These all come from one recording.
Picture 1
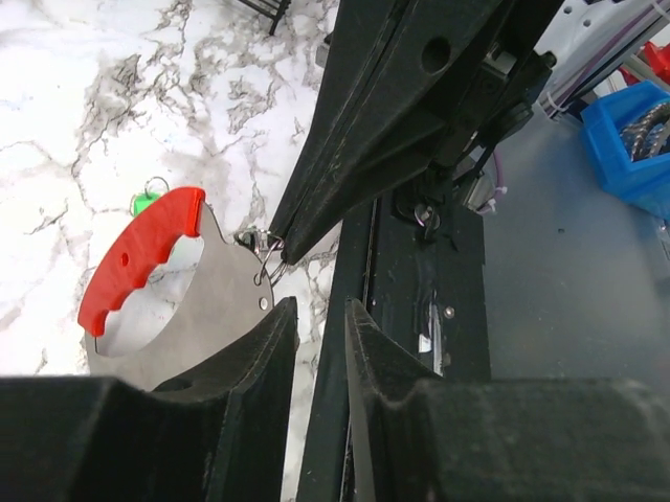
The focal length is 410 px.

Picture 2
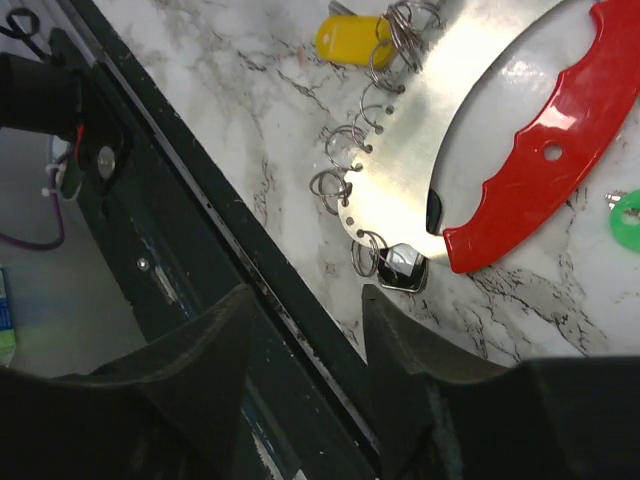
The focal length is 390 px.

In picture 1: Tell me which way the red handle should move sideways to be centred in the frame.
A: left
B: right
B
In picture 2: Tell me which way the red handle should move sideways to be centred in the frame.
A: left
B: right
A
